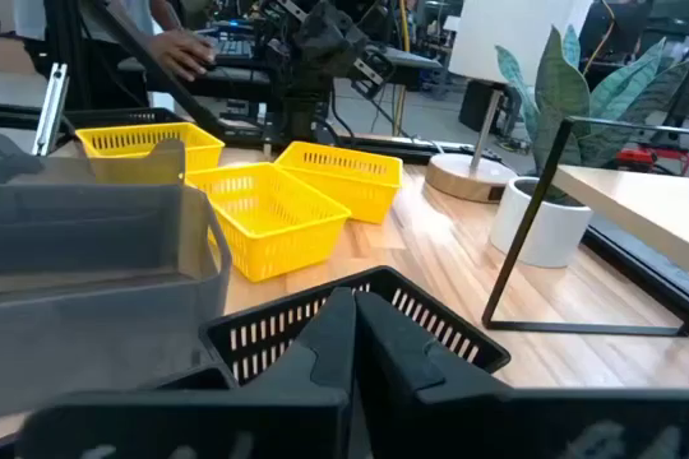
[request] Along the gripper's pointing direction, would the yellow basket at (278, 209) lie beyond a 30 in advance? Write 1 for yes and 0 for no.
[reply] 0
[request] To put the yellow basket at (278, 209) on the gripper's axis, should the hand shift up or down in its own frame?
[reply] Down
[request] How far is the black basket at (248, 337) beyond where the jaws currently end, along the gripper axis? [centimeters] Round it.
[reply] Around 12 cm
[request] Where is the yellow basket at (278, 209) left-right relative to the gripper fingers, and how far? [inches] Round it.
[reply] Left by 2 in
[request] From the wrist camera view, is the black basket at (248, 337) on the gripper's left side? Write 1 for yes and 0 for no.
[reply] 1
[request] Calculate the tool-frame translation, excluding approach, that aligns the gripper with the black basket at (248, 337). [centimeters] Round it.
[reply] Left by 5 cm; down by 10 cm
